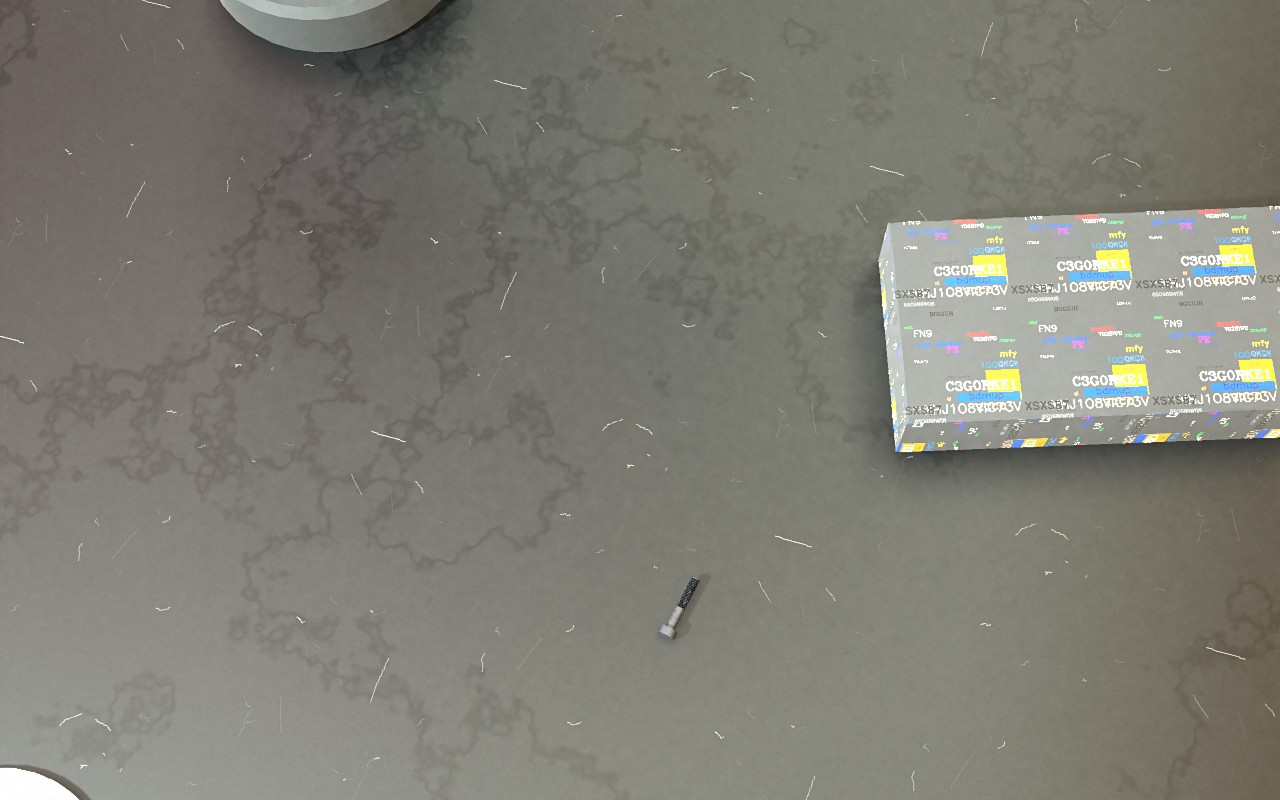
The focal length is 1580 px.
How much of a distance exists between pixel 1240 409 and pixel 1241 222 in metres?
0.083

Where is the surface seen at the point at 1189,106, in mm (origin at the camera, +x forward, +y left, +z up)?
(724, -252, 134)

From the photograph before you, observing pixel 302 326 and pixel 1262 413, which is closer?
pixel 1262 413

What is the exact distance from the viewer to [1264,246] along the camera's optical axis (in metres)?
0.657

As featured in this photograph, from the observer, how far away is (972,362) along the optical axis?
0.644m

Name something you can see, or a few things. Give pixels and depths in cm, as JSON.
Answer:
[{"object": "bolt", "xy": [678, 611], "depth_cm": 64.7}]

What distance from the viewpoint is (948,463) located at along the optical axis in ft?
2.201

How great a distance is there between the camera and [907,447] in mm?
667

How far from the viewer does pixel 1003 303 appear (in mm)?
653

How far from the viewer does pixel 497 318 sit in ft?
2.297

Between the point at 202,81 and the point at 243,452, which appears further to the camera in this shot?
the point at 202,81

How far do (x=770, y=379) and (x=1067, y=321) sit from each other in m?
0.127

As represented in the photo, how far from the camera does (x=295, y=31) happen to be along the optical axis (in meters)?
0.730

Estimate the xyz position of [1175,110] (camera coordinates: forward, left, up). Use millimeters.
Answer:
(724, -245, 133)

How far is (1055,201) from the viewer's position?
71.0cm

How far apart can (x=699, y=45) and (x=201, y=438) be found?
29.1 cm

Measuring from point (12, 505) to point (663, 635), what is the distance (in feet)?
0.935

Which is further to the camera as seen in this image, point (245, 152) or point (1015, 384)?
point (245, 152)
